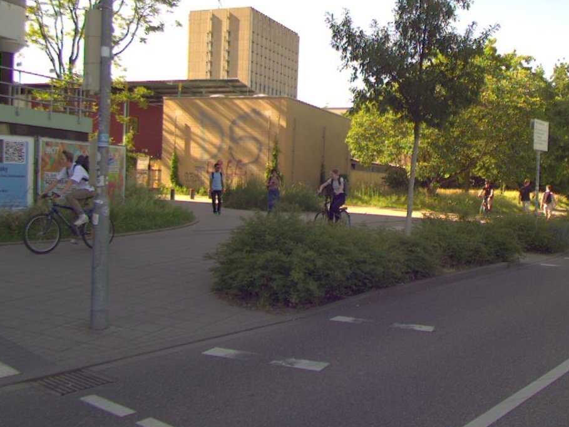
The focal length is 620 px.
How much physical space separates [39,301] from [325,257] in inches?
134

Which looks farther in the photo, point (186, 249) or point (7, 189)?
point (7, 189)

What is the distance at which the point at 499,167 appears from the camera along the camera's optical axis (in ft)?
93.0

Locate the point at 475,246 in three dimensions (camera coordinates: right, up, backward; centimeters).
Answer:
(362, -61, -1150)

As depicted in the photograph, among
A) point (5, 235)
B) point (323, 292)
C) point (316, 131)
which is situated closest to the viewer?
point (323, 292)

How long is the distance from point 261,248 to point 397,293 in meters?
2.08

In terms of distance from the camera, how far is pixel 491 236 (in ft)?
40.0

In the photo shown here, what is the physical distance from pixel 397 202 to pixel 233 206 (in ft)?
36.4

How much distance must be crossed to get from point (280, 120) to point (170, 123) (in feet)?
24.3

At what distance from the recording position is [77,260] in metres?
10.1

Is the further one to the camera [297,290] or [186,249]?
[186,249]

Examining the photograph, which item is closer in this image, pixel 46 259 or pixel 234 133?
pixel 46 259

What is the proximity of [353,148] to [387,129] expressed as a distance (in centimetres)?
204

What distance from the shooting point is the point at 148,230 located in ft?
46.7

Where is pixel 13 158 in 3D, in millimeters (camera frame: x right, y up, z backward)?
(-6058, 1206, -14545)

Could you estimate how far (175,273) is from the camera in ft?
31.2

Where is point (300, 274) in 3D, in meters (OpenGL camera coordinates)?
(0.21, -0.68, -7.29)

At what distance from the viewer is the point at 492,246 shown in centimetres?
1198

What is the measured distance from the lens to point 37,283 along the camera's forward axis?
8190 millimetres

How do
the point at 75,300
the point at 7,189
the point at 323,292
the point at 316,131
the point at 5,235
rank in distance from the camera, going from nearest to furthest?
the point at 75,300, the point at 323,292, the point at 5,235, the point at 7,189, the point at 316,131

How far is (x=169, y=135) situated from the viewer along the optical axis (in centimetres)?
3859

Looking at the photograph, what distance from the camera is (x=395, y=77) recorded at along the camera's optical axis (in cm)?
1000

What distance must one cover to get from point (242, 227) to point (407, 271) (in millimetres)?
2706
